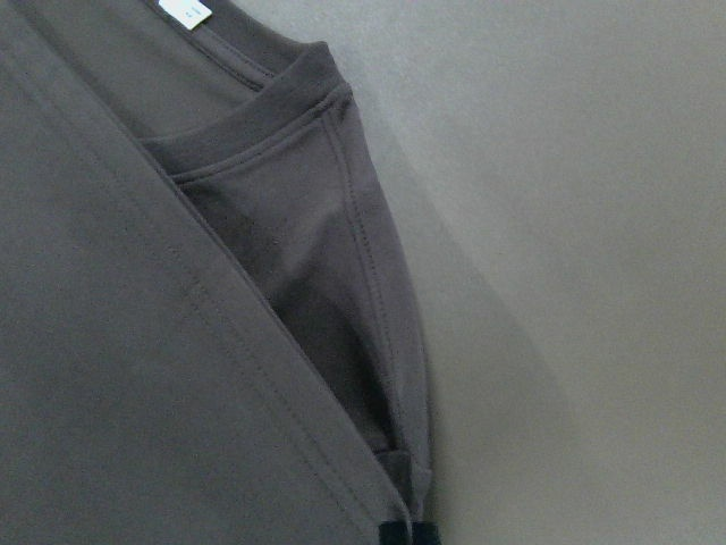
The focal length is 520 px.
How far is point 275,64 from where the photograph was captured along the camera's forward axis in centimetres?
20.6

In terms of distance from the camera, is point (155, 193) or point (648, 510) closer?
point (648, 510)

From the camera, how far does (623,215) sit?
190mm

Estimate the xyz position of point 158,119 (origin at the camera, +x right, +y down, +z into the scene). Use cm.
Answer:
(-8.3, -6.1, 21.2)

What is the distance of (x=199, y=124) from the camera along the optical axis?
0.684ft

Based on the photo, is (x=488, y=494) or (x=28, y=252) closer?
(x=488, y=494)

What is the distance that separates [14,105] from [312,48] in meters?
0.13

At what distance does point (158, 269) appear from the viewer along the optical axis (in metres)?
0.20

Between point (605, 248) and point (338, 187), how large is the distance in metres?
0.10

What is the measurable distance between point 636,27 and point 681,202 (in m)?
0.07

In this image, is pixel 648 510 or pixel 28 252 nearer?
pixel 648 510

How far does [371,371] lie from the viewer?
19.0 centimetres

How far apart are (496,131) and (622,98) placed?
47 mm

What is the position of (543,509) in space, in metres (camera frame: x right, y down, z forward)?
(0.063, 0.084, 0.184)

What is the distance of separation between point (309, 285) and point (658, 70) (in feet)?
0.50

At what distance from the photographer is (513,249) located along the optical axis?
19.3cm

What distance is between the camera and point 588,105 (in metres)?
0.20

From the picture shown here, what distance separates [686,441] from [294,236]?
15.7cm

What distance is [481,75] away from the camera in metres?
0.20

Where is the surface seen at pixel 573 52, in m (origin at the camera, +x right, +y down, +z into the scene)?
(0.079, -0.082, 0.197)

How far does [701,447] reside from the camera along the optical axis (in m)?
0.18
